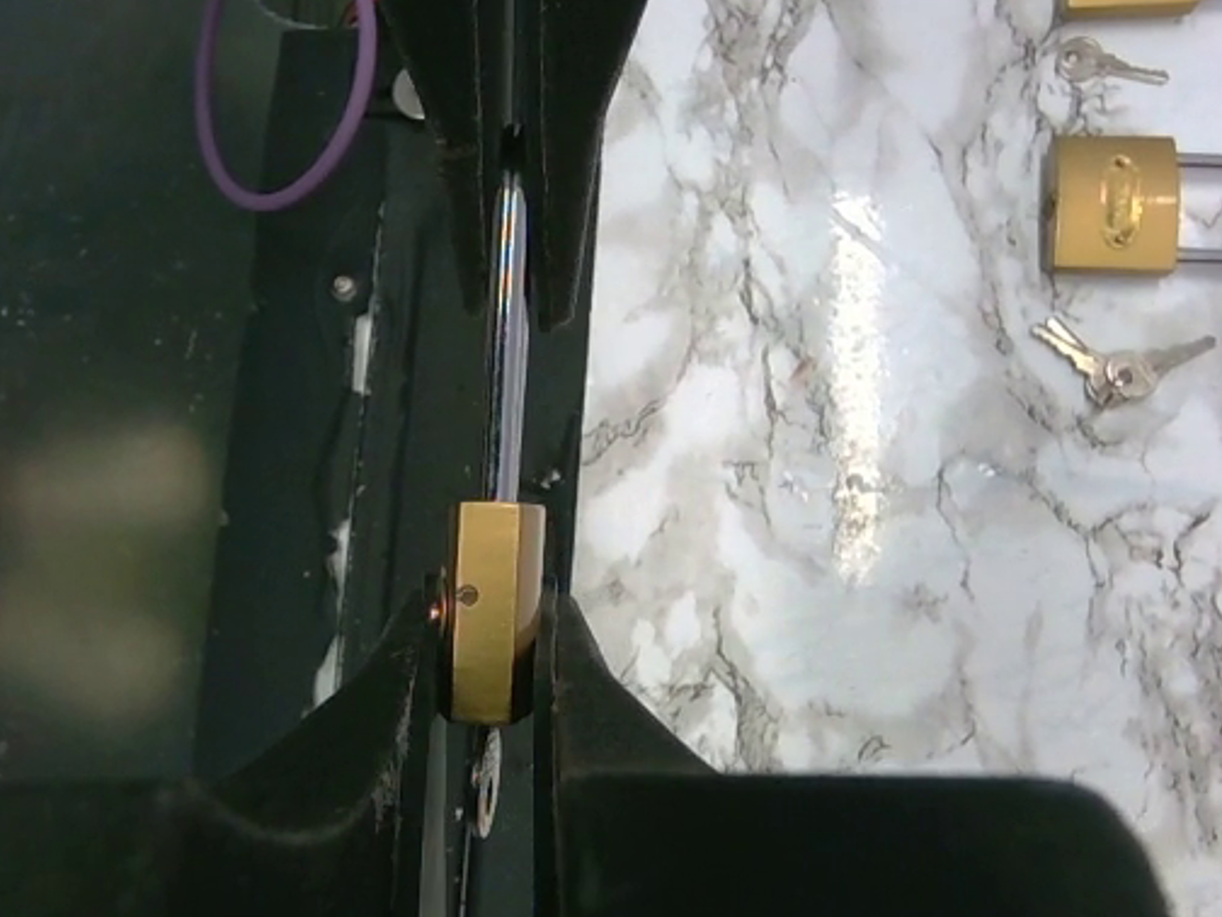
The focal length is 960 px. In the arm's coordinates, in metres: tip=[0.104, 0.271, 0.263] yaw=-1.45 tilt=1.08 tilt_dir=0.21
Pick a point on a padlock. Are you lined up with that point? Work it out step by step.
Padlock: pixel (488, 605)
Where the gripper would land, going straight down: (498, 613)
Offset right in the image: about 0.006 m
Offset up in the image: about -0.002 m
Image right, in the arm's axes = (cos(yaw), sin(yaw)) = (cos(-1.45), sin(-1.45)) = (0.121, -0.993)
Image up, in the arm's axes = (-sin(yaw), cos(yaw)) = (0.993, 0.121)
Move = offset right * image right + offset up * image up = 0.006 * (0.121, -0.993) + (-0.002) * (0.993, 0.121) = (-0.001, -0.006) m
Target = tip + move = (0.104, 0.271) + (-0.001, -0.006) = (0.103, 0.265) m
Length of the move = sqrt((-0.001)^2 + (-0.006)^2) = 0.006 m
Lined up (within 0.02 m)? 0.006 < 0.02, so yes
